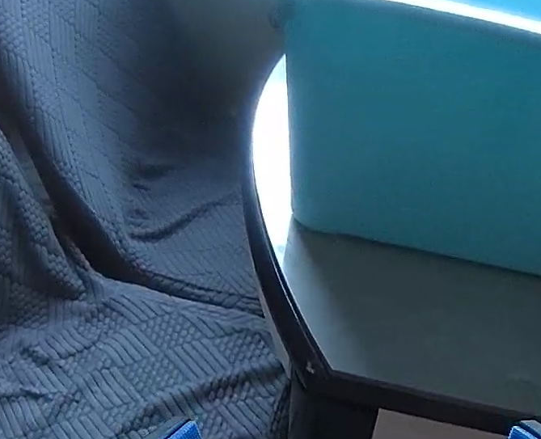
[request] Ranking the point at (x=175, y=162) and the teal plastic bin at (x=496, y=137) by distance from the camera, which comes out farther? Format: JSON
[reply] {"estimate": "point at (x=175, y=162)"}
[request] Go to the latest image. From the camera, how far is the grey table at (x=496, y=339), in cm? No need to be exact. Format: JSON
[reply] {"estimate_cm": 35}
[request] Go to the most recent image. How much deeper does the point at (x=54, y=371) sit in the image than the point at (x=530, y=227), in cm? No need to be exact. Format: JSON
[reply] {"estimate_cm": 34}
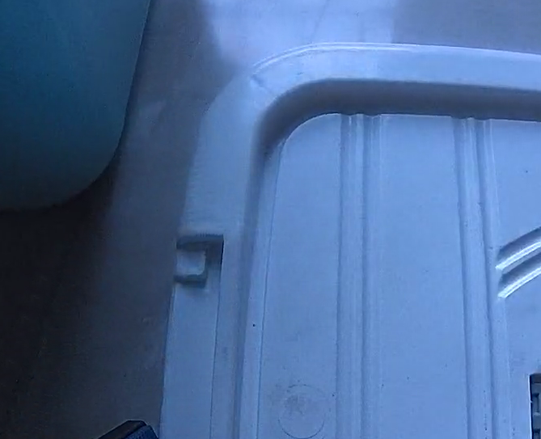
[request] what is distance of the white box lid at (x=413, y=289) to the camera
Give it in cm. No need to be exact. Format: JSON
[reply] {"estimate_cm": 15}
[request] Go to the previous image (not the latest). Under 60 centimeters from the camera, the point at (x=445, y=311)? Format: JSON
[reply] {"estimate": true}
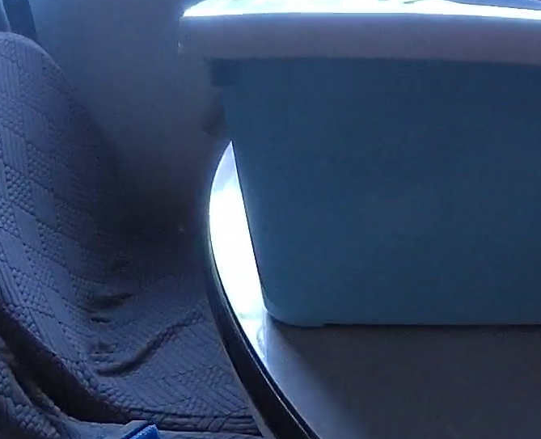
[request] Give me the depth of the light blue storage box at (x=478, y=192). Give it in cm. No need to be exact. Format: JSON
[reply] {"estimate_cm": 29}
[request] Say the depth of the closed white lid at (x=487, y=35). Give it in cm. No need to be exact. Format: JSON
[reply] {"estimate_cm": 24}
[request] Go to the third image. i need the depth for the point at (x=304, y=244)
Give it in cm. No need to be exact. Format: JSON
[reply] {"estimate_cm": 33}
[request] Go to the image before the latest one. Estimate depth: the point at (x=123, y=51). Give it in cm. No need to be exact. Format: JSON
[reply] {"estimate_cm": 19}
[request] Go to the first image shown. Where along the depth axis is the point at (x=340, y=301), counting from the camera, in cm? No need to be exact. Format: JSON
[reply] {"estimate_cm": 37}
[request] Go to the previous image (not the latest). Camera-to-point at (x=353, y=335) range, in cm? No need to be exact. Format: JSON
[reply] {"estimate_cm": 15}
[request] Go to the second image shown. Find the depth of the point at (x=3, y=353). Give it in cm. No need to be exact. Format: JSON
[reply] {"estimate_cm": 17}
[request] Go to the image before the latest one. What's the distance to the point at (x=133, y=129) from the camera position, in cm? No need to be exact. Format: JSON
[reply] {"estimate_cm": 20}
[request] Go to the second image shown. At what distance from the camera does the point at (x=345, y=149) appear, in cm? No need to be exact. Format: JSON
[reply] {"estimate_cm": 17}
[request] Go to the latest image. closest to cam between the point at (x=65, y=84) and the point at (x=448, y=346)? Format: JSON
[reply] {"estimate": "point at (x=448, y=346)"}
